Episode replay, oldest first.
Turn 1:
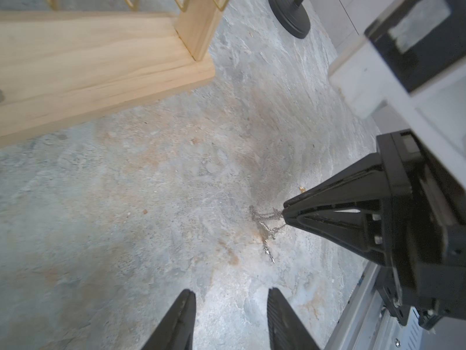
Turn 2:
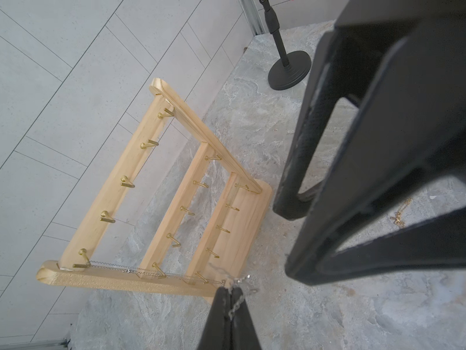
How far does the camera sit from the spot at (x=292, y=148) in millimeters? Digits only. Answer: 92
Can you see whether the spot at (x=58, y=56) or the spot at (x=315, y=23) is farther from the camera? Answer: spot at (x=315, y=23)
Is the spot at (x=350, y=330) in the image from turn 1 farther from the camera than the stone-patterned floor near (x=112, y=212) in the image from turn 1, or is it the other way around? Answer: spot at (x=350, y=330) in the image from turn 1
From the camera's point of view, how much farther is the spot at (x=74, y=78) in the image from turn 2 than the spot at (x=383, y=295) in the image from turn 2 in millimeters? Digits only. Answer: 209
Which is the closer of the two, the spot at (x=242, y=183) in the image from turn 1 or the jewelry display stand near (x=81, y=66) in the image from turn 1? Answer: jewelry display stand near (x=81, y=66) in the image from turn 1
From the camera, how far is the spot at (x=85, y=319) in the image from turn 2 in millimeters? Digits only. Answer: 536
